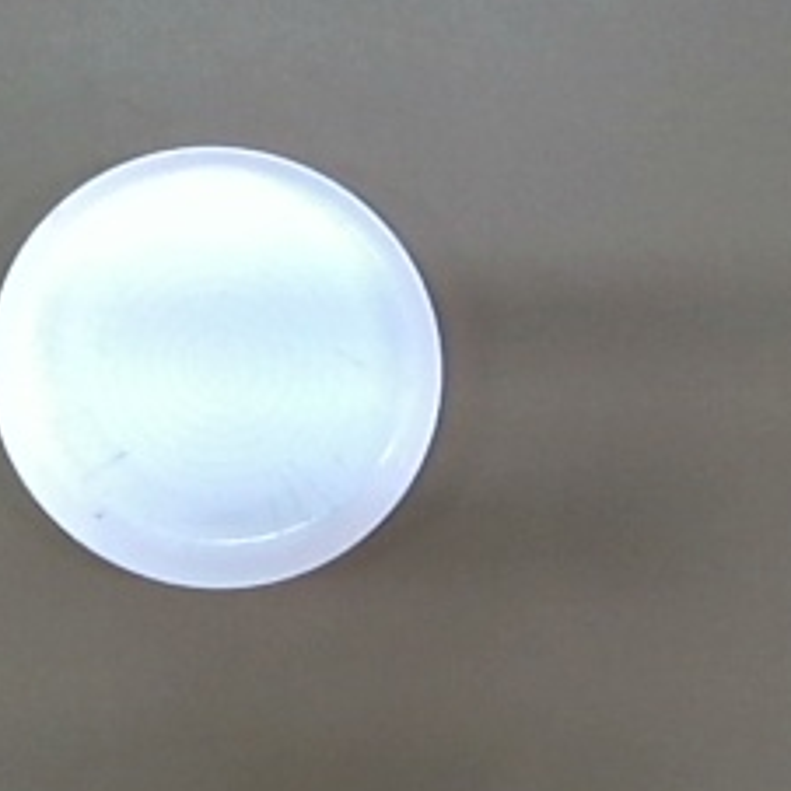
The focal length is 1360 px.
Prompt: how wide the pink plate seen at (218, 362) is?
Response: Maybe 7.3 inches.

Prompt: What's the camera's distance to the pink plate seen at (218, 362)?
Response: Roughly 22.3 inches.

